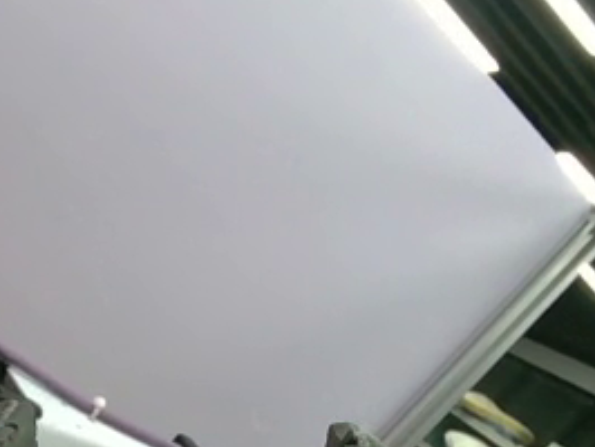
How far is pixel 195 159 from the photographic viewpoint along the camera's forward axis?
0.891m

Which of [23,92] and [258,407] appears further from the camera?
[258,407]

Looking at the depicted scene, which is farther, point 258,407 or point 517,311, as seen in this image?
point 517,311

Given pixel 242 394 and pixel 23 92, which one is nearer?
pixel 23 92

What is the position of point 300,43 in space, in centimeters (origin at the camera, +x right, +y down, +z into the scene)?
(0.1, -17.9, 90.9)

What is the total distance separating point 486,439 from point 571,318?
91.0 cm

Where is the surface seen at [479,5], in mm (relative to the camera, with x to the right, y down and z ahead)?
(700, -844, 3648)

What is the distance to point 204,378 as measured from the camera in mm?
924

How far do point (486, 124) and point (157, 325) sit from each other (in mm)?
413

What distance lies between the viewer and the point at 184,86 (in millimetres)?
877

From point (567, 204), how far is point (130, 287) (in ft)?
1.638

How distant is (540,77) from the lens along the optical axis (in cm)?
372.0

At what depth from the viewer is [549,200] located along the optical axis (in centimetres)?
102.4

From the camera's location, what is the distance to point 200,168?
894 millimetres

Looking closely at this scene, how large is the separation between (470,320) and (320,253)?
199mm

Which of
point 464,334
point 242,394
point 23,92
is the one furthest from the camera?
point 464,334

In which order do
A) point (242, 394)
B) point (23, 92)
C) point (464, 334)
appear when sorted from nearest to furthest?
point (23, 92) → point (242, 394) → point (464, 334)

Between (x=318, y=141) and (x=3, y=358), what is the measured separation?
0.511 meters

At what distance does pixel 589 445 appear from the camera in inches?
200.29

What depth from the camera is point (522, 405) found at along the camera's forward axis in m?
5.500

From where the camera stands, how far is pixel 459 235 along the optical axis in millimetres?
996

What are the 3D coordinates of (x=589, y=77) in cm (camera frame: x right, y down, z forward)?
(106.1, -52.8, 345.1)

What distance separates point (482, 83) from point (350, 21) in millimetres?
163
